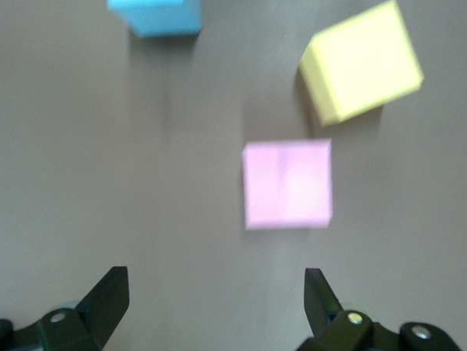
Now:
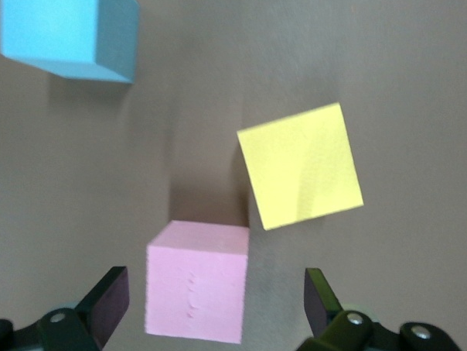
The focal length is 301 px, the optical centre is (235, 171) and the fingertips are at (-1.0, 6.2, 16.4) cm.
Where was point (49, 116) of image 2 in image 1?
[130, 72]
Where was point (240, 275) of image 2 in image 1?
[325, 160]
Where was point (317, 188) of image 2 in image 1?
[381, 73]
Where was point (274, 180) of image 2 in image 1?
[345, 72]
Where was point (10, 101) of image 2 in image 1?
[96, 63]
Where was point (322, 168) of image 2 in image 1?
[384, 56]
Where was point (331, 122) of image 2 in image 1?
[389, 16]
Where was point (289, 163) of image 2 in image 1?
[356, 56]
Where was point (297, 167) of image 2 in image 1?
[363, 58]
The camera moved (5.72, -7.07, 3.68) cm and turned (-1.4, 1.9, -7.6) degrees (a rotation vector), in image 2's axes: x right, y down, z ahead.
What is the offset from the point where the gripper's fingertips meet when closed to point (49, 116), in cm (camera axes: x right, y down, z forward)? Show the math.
In image 1: (130, 72)
Lens distortion: small
Without the rotation = (130, 72) rotated by (1.4, -1.9, 7.6) degrees = (133, 49)
Disparity in x = 133 - 49 = 84 px
Pixels from centre = 133 - 235 = -102 px
Depth = (focal length * move right - pixels from centre * move ahead) / disparity = (301 * 5.72 - (-102) * 3.68) / 84 = (1721.72 - (-375.36)) / 84 = 2097.08 / 84 = 25.0 cm
Right of the camera: about -15.7 cm
Down from the camera: about -4.6 cm
Offset = (right, down, depth) - fingertips = (-15.7, -4.6, 25.0) - (-1.0, 6.2, 16.4) = (-14.7, -10.8, 8.6) cm
Between the fingers? no
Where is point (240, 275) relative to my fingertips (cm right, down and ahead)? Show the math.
In image 1: (325, 160)
Lens distortion: small
Without the rotation = (325, 160) rotated by (1.4, -1.9, 7.6) degrees = (315, 164)
Disparity in y = 164 - 275 = -111 px
Pixels from centre = 164 - 171 = -7 px
Depth = (focal length * move down - pixels from centre * move ahead) / disparity = (301 * (-7.07) - (-7) * 3.68) / (-111) = (-2128.07 - (-25.76)) / (-111) = -2102.31 / (-111) = 18.9 cm
Right of the camera = (x - centre x) * depth / focal length = (240 - 235) * 18.9 / 301 = 0.3 cm
Down from the camera = (y - centre y) * depth / focal length = (275 - 171) * 18.9 / 301 = 6.5 cm
Offset = (right, down, depth) - fingertips = (0.3, 6.5, 18.9) - (-1.0, 6.2, 16.4) = (1.3, 0.3, 2.5) cm
Between the fingers? no
